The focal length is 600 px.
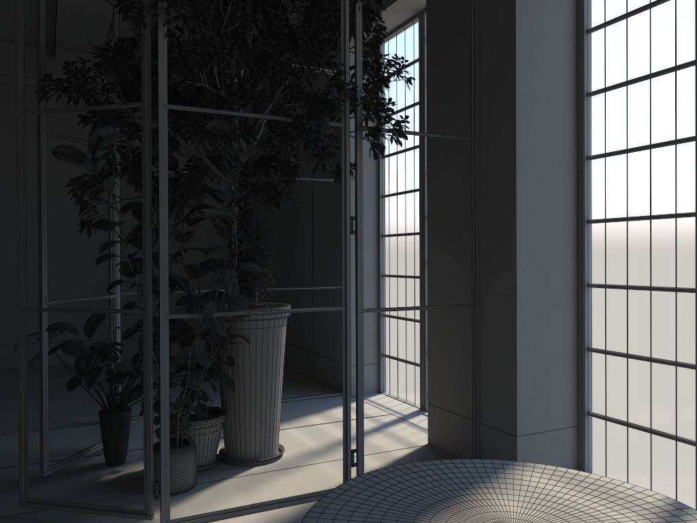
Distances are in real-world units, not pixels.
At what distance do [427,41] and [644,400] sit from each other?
298cm

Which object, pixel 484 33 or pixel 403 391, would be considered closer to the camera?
pixel 484 33

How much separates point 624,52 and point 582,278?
56.5 inches

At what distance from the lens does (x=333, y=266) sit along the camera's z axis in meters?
6.69

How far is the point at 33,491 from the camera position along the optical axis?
3.75 m

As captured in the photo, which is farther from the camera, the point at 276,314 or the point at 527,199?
the point at 276,314

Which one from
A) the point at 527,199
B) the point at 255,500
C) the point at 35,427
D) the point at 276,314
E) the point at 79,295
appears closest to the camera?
the point at 255,500

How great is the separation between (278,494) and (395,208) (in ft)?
10.9

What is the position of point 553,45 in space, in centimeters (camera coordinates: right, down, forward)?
(133, -141, 393)

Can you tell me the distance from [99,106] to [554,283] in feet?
9.64

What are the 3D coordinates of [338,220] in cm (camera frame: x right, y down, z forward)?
(-11, -45, 656)

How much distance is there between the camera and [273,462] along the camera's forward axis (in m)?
4.27

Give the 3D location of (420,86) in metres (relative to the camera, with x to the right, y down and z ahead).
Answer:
(0.68, -1.65, 5.70)

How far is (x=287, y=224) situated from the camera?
7945 mm

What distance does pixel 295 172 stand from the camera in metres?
3.83

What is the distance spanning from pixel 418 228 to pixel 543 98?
2.14m

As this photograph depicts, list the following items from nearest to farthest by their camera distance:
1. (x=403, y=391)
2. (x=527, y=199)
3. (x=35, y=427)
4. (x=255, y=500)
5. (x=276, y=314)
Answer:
(x=255, y=500), (x=527, y=199), (x=276, y=314), (x=35, y=427), (x=403, y=391)

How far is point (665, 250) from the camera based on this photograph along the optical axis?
3.50 metres

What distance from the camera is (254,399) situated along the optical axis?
421cm

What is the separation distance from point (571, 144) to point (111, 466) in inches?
151

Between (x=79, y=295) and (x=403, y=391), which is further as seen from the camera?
(x=79, y=295)

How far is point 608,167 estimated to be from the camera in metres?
3.85

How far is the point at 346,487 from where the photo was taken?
2.81 m
